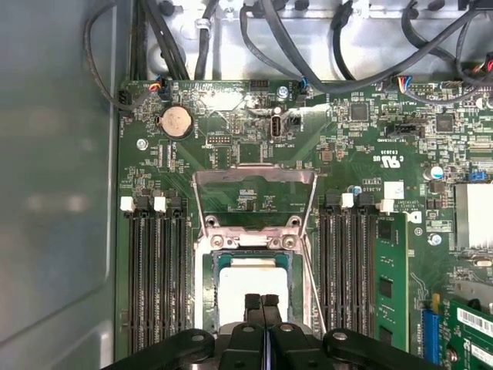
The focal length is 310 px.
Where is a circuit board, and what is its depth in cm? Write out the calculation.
Position in the image: (387, 157)
Edges: (117, 220), (455, 220)
Apparent size = 455 - 117 = 338 px
Physical size: about 22.5 cm
Depth = focal length * physical size / apparent size = 310 * 22.5 / 338 = 20.6 cm
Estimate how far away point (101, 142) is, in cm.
18.8
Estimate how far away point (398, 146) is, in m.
0.205
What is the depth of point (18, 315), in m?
0.119
